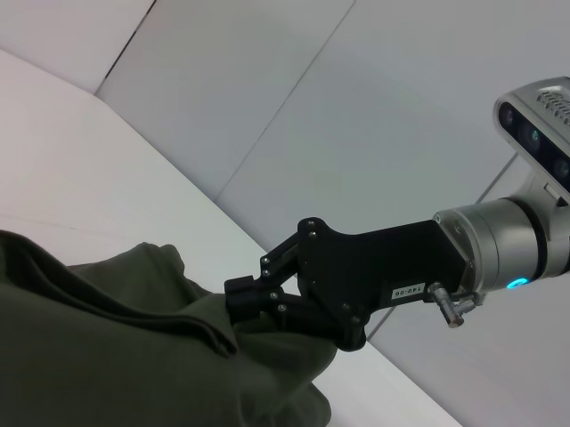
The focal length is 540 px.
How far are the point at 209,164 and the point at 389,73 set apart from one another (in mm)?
373

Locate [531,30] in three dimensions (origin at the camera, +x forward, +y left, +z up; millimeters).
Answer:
(834, -384, 285)

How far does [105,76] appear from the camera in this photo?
1.167m

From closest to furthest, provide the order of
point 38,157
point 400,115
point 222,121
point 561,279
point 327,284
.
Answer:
point 327,284, point 38,157, point 561,279, point 400,115, point 222,121

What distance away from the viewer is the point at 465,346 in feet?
2.672

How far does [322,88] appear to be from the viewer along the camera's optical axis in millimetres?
970

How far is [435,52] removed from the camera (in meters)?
0.894

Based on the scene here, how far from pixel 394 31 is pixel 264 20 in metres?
0.258

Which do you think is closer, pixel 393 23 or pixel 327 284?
pixel 327 284

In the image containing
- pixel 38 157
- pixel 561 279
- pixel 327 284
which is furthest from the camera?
pixel 561 279

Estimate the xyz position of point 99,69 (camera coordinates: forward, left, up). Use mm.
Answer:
(1148, 377, 310)

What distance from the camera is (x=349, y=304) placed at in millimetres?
334

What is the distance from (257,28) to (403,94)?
1.057 ft

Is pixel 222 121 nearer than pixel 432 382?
No

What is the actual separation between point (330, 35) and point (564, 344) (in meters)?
0.628

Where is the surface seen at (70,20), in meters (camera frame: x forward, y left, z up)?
(1.039, 0.395, 0.374)

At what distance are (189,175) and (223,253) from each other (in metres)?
0.337

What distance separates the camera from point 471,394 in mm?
804

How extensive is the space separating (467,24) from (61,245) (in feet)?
2.357

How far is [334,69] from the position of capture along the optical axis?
966 mm

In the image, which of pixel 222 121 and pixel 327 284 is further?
pixel 222 121

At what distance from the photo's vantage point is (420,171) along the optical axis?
876 mm

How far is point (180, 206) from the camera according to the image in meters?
0.838
